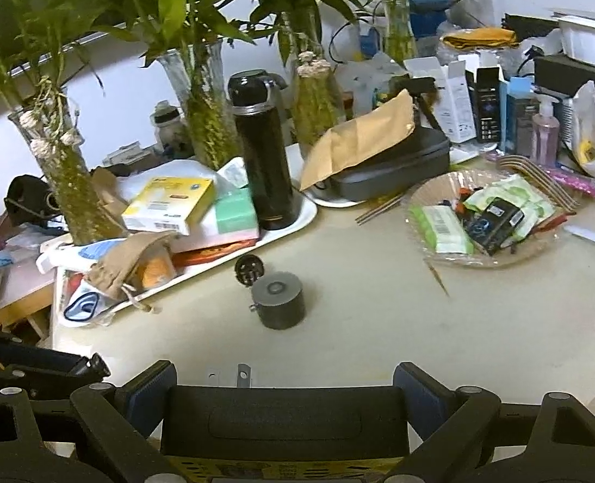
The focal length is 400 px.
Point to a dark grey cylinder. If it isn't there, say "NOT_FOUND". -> [278, 301]
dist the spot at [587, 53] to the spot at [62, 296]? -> About 103.9 cm
